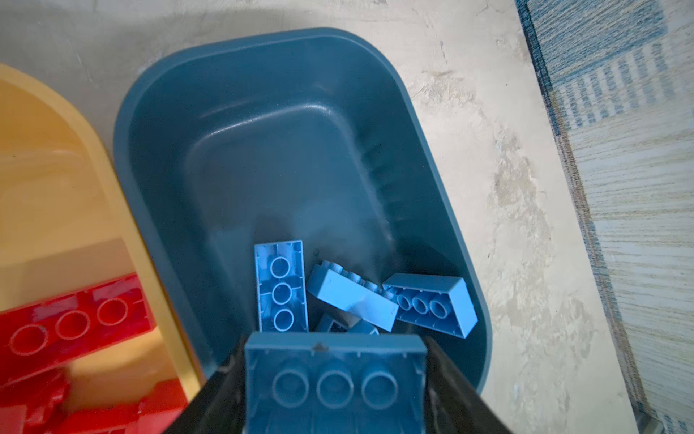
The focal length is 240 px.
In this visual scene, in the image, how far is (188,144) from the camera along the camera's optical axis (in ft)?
0.540

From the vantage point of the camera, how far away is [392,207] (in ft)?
0.698

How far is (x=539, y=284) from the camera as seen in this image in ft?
0.991

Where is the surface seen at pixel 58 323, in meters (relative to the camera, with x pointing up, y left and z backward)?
(-0.051, 0.135, -0.118)

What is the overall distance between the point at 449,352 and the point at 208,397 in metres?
0.181

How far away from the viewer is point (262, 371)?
7.7 centimetres

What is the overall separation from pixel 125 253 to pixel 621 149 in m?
0.562

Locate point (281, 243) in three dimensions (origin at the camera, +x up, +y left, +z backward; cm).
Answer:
(-2.0, 3.7, -16.2)

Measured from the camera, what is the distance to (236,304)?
0.538 feet

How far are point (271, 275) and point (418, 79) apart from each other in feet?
0.753

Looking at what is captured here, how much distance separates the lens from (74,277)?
136 mm

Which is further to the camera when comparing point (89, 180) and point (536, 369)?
point (536, 369)

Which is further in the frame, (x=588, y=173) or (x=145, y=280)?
(x=588, y=173)

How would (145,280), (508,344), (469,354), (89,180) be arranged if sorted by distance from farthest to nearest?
(508,344) > (469,354) > (89,180) > (145,280)

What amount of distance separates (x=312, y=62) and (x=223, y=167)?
8.8cm

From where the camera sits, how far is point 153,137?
5.10 inches

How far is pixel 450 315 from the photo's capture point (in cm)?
16.9

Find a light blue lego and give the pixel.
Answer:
(334, 387)
